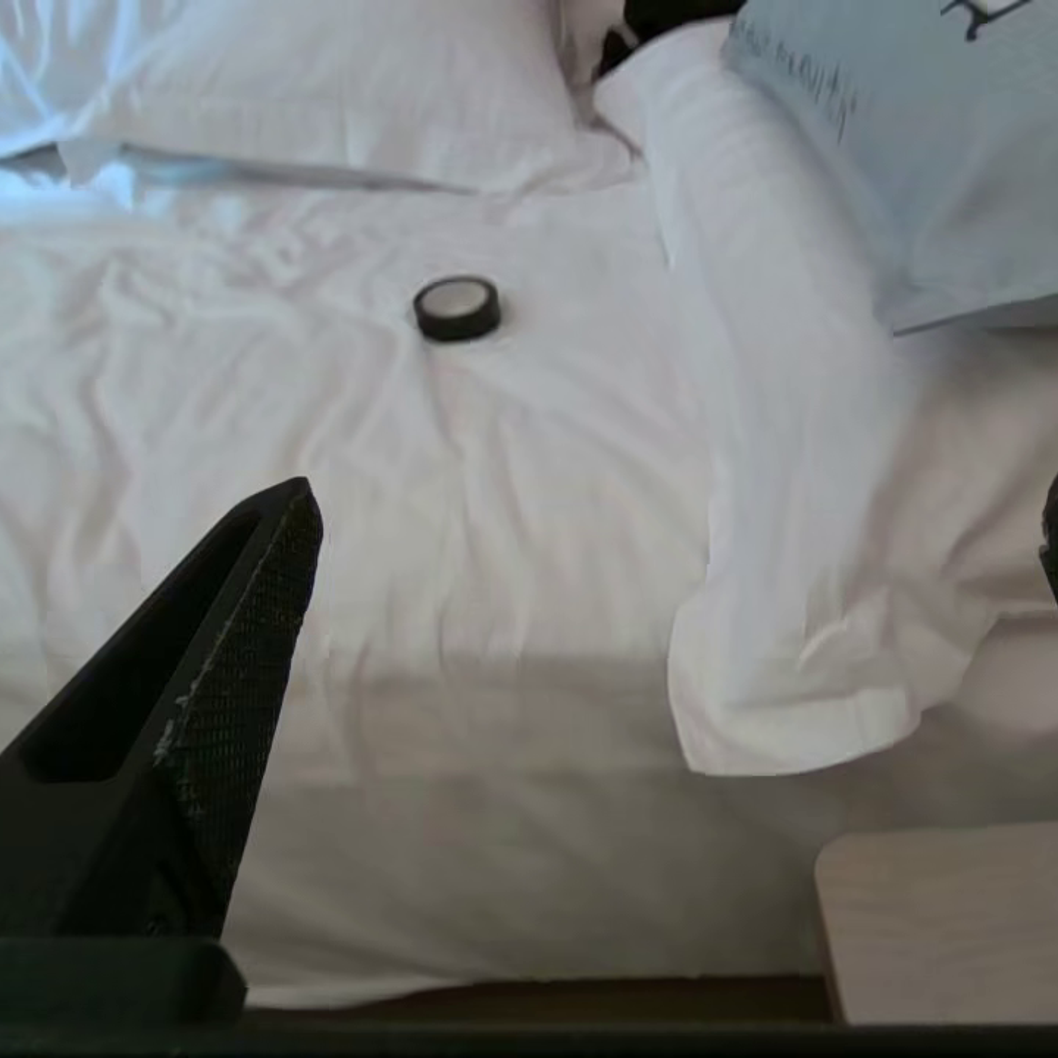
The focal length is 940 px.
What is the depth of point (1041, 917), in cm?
33.7
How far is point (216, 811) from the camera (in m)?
0.09
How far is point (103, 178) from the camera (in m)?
0.86
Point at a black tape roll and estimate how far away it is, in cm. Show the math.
Location: (457, 303)
Edges: (414, 314), (499, 302)
Span in the image = √((499 - 414)² + (314 - 302)²) = 86 px
True span ≈ 5.4 cm
Distance = focal length · true span / span in the image = 940 · 5.4 / 86 = 59.0 cm
